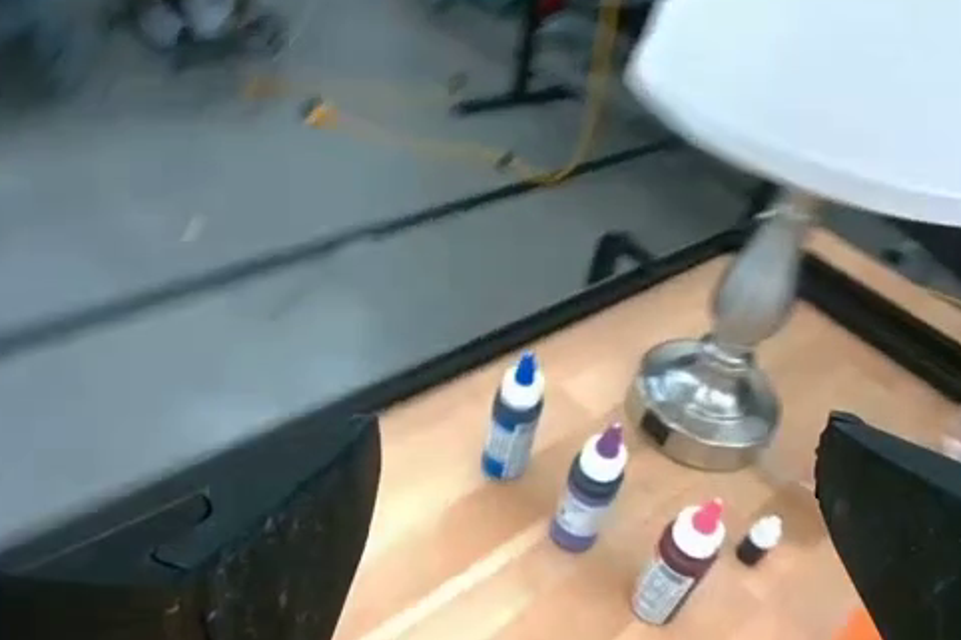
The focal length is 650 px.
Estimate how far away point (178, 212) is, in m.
1.680
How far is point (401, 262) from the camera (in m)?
1.744
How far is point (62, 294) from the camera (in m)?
1.394
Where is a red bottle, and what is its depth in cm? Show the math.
Pixel: (692, 541)
Endpoints: (659, 548), (705, 572)
Span in the image = √((705 - 659)² + (572 - 548)²) = 52 px
Physical span ≈ 2.9 cm
Depth = focal length · physical span / span in the image = 650 · 2.9 / 52 = 36.2 cm
